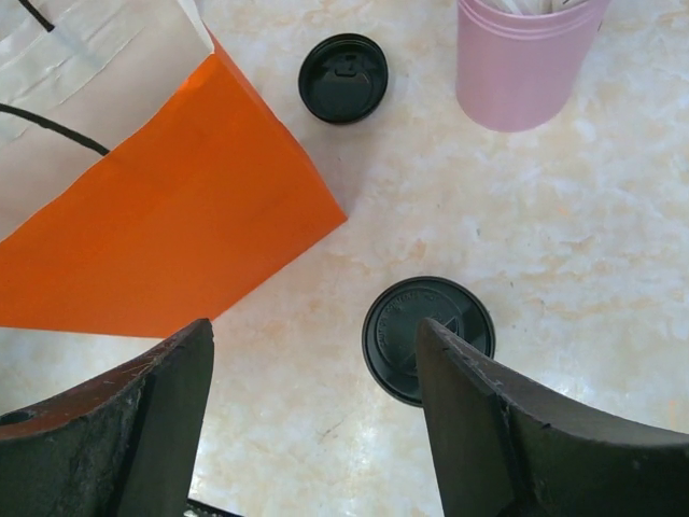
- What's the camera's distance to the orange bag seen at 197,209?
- about 29.4 centimetres
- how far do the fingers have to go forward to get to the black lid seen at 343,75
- about 37.9 centimetres
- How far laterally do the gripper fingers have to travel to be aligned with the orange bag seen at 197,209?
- left 7.7 centimetres
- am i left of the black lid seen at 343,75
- yes
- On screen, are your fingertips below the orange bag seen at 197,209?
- yes
